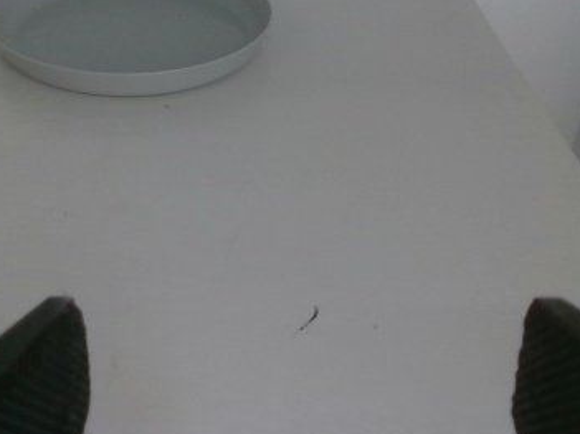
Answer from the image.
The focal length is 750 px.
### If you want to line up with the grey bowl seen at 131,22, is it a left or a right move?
Left.

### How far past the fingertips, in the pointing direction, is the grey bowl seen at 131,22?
427 mm.

